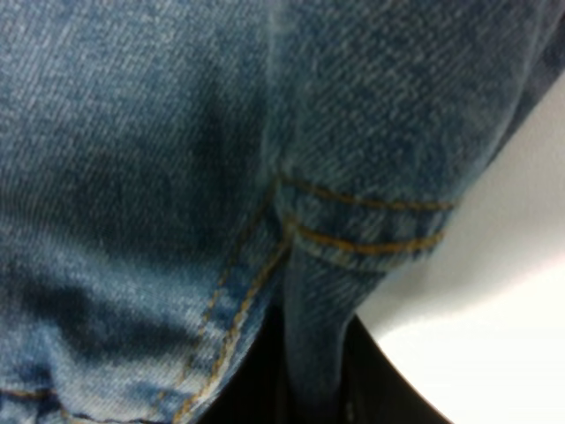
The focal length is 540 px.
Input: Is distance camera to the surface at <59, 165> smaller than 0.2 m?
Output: yes
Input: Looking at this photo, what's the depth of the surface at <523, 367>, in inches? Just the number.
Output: 5.1
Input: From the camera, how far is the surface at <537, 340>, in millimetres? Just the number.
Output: 126
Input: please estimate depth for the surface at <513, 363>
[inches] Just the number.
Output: 5.0
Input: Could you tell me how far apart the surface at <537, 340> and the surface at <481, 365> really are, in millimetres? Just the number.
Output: 14
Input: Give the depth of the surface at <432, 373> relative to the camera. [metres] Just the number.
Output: 0.130
